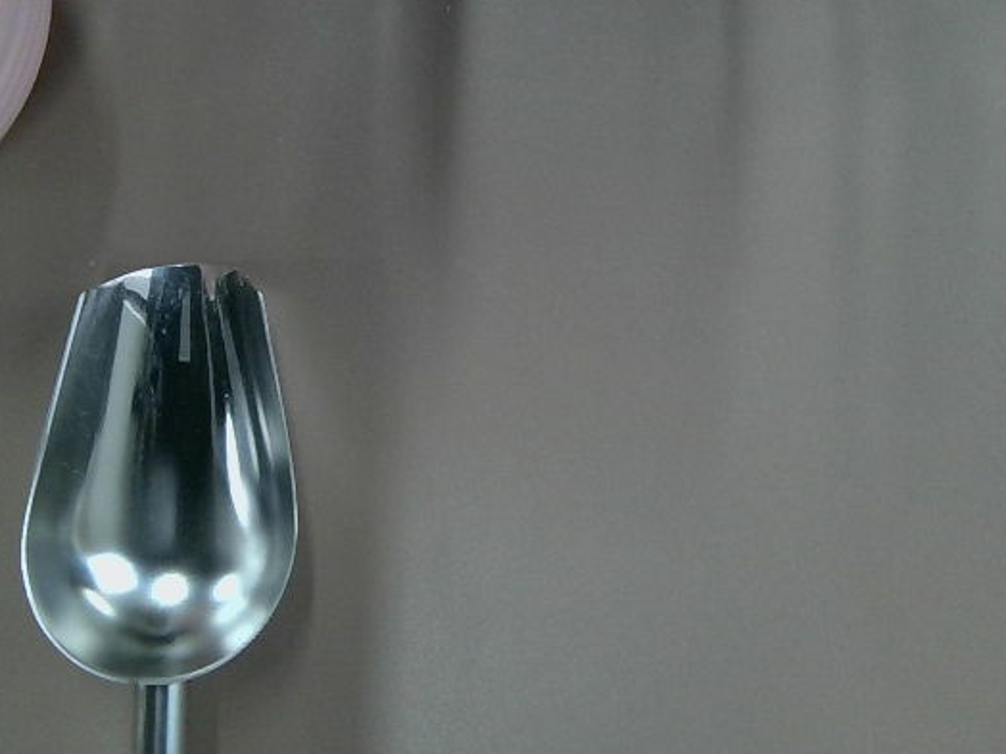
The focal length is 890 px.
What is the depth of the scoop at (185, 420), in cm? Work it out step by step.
True size ~ 14.7 cm
Endpoints: (128, 681), (218, 275)
Size in the image = sqrt((218 - 128)**2 + (681 - 275)**2) = 416 px
Depth = focal length * true size / size in the image = 890 * 14.7 / 416 = 31.4 cm
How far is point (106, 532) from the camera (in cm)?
31.6
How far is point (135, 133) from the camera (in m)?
0.355
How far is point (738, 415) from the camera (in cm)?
33.9
